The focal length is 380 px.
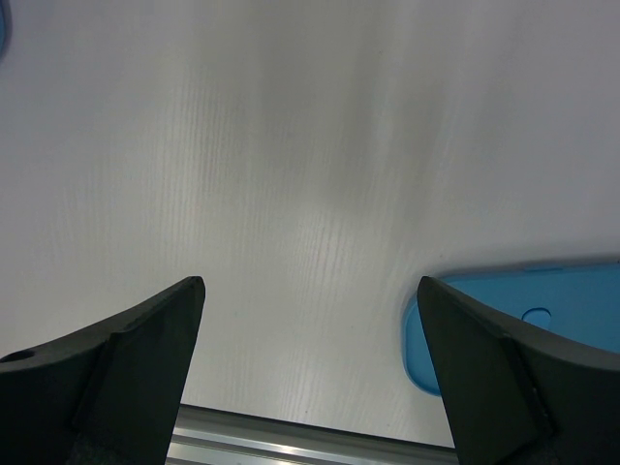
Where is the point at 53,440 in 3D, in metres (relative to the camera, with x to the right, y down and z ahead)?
(-0.045, 0.035, 0.065)

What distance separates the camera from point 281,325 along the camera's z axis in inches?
11.06

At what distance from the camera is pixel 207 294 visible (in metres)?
0.274

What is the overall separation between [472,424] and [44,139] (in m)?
0.279

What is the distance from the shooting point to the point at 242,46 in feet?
0.705

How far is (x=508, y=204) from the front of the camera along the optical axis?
0.792ft

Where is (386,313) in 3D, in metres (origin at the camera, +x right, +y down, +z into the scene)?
(0.052, 0.055, 0.274)

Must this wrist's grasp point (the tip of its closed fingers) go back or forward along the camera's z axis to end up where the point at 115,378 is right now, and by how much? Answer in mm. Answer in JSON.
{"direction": "back", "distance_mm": 65}

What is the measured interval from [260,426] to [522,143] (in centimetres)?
29.4

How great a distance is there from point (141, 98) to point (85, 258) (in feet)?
0.402

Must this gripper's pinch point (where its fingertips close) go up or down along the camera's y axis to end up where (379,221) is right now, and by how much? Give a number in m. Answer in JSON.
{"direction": "up", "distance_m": 0.029}

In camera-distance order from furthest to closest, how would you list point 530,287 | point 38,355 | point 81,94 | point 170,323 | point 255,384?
point 255,384 > point 530,287 > point 81,94 > point 170,323 > point 38,355

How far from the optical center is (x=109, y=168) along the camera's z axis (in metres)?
0.244

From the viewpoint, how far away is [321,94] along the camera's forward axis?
0.730ft

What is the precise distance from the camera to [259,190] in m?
0.245

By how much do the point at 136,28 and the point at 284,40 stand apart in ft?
0.279

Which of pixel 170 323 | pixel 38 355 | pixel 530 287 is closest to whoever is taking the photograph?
pixel 38 355

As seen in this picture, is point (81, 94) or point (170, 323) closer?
point (170, 323)

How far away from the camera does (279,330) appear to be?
0.283m

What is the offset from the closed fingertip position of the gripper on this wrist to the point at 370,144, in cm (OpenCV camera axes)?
(3.6, -7.5, 8.2)

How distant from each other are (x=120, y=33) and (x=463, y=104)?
0.202m

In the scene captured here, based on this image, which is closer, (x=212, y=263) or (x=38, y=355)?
(x=38, y=355)

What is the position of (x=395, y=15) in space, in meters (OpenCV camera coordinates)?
(0.045, -0.121, 0.206)

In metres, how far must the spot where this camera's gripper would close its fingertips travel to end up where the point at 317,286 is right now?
0.120

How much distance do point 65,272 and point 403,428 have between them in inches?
11.46

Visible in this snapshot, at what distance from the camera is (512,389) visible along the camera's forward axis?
0.261ft
